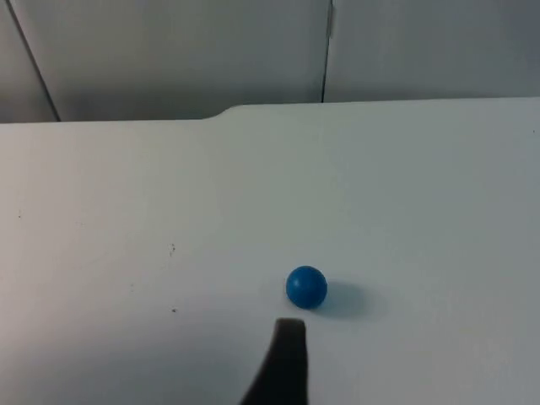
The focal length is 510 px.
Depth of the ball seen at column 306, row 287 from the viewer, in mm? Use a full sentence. The ball seen at column 306, row 287 has a depth from the camera of 505 millimeters.
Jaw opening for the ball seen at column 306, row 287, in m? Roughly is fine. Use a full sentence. A grasp on the ball seen at column 306, row 287 requires a jaw opening of about 0.04 meters.
